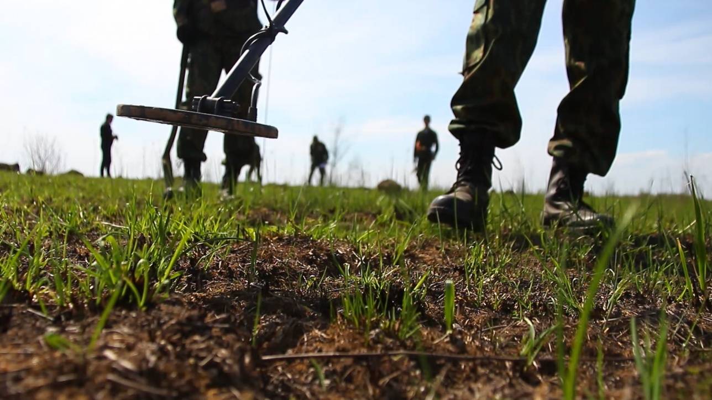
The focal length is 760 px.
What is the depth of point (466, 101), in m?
3.602
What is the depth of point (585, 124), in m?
3.701
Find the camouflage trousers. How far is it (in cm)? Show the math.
Location: (205, 84)
Edges: (204, 160), (218, 41)
Size in the image = √((218 − 204)² + (160 − 41)²) = 120 px
True size ≈ 78.2 cm
Distance = focal length × true size / size in the image = 760 × 78.2 / 120 = 495.3 cm
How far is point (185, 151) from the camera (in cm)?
491.5
